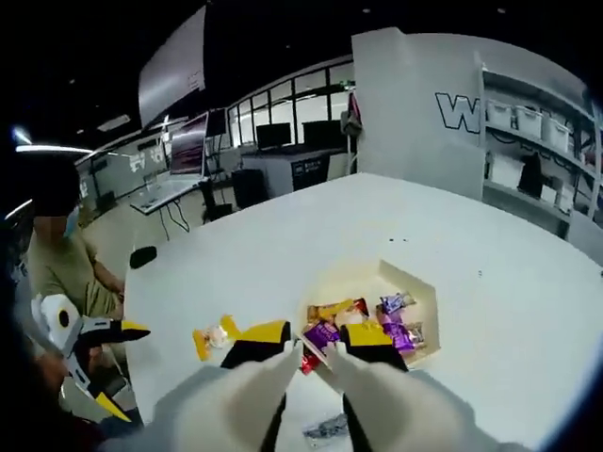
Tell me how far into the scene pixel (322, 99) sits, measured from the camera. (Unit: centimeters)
around 318 cm
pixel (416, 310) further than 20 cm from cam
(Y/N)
Y
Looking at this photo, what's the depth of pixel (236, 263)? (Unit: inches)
around 16 in
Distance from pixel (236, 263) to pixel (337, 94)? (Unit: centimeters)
around 370 cm
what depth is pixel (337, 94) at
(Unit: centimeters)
around 294 cm
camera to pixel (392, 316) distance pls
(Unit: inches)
around 9 in
